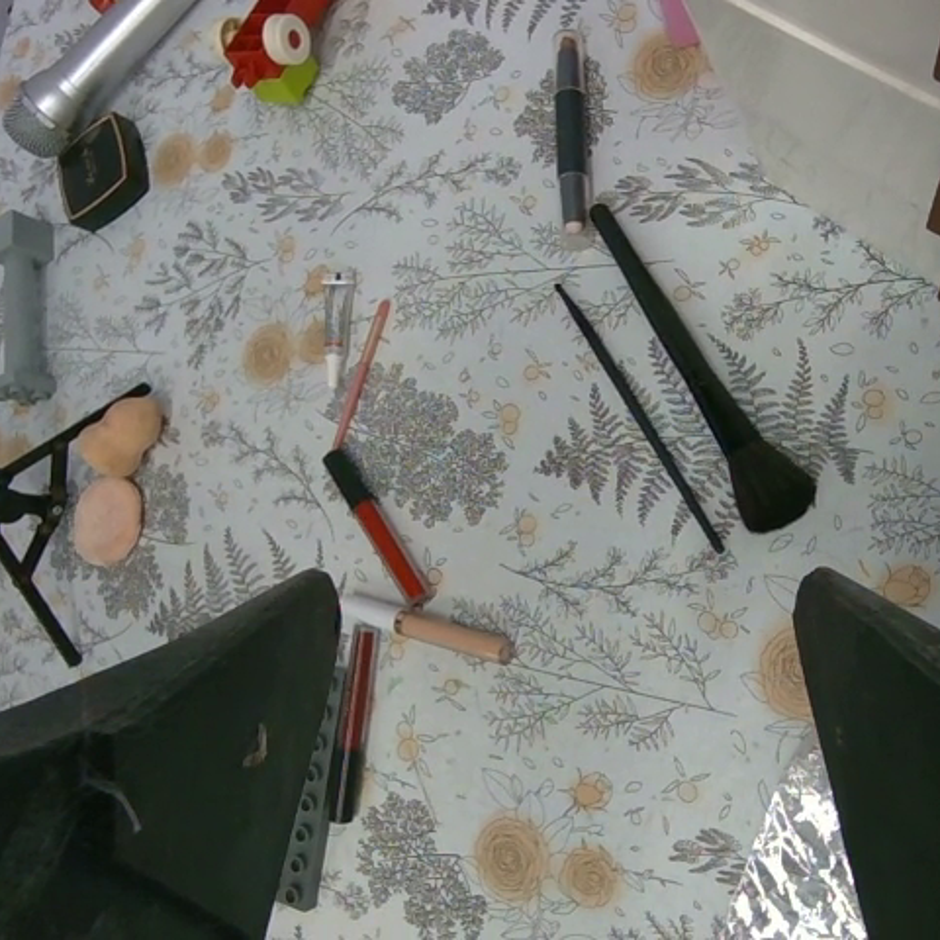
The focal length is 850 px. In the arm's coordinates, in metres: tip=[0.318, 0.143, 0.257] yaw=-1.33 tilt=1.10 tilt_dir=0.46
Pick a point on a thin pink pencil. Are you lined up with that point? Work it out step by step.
Thin pink pencil: pixel (375, 333)
Where the gripper would land if lowered straight down: (804, 612)
Offset right in the picture ≈ -0.234 m
Offset up in the picture ≈ 0.163 m
Picture right, in the arm's axes = (cos(yaw), sin(yaw)) = (cos(-1.33), sin(-1.33)) = (0.238, -0.971)
Picture up, in the arm's axes = (-sin(yaw), cos(yaw)) = (0.971, 0.238)
Move = offset right · picture right + offset up · picture up = -0.234 · (0.238, -0.971) + 0.163 · (0.971, 0.238) = (0.103, 0.266) m
Target = tip + move = (0.318, 0.143) + (0.103, 0.266) = (0.421, 0.409) m
Length of the move = √(0.103² + 0.266²) = 0.285 m
Lined up (within 0.02 m)? 0.285 ≥ 0.02, so no
